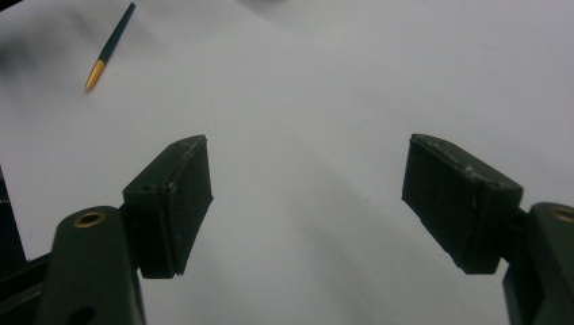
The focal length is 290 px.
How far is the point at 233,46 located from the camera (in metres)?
0.277

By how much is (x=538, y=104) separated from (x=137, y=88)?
0.311 meters

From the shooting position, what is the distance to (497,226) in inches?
2.92

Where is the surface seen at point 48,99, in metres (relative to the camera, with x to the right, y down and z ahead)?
(-0.234, -0.063, 0.287)

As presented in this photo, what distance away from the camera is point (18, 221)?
0.696 ft

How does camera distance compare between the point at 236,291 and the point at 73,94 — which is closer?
the point at 236,291

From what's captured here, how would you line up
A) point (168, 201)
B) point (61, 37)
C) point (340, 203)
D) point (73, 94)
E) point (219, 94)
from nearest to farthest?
point (168, 201), point (340, 203), point (219, 94), point (73, 94), point (61, 37)

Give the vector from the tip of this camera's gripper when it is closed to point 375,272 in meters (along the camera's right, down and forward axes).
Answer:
(0.037, 0.048, 0.038)

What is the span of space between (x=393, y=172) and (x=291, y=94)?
0.325ft

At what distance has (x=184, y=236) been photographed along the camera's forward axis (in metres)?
0.082

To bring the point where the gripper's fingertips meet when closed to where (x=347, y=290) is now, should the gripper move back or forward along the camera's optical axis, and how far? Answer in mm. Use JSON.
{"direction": "forward", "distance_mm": 36}

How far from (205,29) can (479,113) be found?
26.1 cm

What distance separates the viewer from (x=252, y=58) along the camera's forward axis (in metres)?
0.262

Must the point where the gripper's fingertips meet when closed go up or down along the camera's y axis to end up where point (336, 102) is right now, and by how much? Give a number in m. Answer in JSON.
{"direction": "up", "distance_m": 0.053}

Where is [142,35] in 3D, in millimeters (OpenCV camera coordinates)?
(-156, -139, 318)

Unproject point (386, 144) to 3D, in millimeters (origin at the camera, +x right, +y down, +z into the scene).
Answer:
(65, -12, 191)

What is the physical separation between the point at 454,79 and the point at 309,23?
0.454ft

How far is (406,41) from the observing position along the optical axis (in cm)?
24.0

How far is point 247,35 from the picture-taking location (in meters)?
0.282

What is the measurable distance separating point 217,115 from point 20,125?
19.9 centimetres

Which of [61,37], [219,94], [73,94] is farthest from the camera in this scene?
[61,37]

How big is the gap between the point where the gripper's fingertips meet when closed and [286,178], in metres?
0.078

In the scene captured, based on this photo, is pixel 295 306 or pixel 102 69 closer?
pixel 295 306

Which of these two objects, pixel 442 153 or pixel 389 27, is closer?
pixel 442 153

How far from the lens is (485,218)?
0.073 m

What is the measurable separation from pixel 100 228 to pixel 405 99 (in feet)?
0.653

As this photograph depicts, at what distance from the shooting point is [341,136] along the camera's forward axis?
0.200 m
